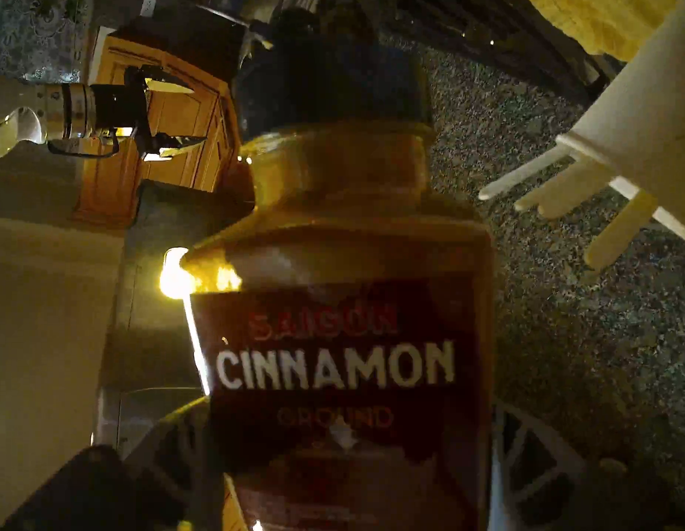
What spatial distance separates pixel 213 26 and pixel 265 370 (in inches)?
95.55

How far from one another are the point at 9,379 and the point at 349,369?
7.664 feet

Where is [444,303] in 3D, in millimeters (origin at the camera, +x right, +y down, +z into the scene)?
(22, 8, 76)

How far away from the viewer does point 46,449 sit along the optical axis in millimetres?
1452

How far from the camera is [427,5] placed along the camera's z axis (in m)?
0.408

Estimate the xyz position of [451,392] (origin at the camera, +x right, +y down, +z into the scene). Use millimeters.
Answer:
(25, 29, 78)

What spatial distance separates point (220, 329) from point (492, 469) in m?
0.076

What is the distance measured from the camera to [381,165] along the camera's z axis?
0.088 meters

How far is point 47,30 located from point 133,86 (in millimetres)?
2537

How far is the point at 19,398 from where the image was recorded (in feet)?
5.026

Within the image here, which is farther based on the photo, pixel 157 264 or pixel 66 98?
pixel 157 264

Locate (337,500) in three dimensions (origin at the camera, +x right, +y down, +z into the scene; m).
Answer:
(-0.002, 0.060, 0.084)

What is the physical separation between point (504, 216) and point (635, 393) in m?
0.320

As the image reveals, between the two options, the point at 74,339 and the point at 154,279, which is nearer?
the point at 154,279

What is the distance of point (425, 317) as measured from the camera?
0.077 meters

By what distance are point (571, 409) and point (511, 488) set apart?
452mm

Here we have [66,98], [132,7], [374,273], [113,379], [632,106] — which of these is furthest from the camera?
[132,7]

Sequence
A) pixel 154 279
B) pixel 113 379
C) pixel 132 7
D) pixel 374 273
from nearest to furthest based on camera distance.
pixel 374 273 < pixel 113 379 < pixel 154 279 < pixel 132 7

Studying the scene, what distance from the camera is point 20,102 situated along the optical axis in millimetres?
372

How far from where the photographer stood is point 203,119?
5.714ft

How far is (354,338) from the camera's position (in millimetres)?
78

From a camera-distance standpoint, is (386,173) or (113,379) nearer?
(386,173)

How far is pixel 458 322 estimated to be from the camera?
77 millimetres
